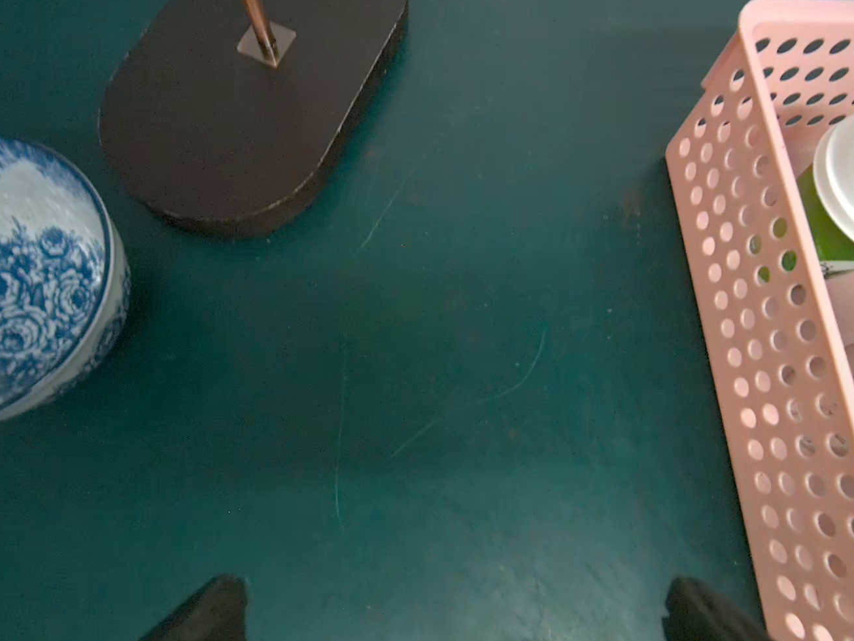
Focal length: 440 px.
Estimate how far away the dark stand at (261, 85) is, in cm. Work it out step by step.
Actual size: about 12.3 cm
Edges: (150, 24), (351, 134)
Size in the image = sqrt((351 - 150)^2 + (134 - 24)^2) = 229 px
Distance = focal length * actual size / size in the image = 440 * 12.3 / 229 = 23.6 cm
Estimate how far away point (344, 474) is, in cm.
21.4
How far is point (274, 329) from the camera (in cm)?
22.7
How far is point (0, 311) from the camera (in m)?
0.208
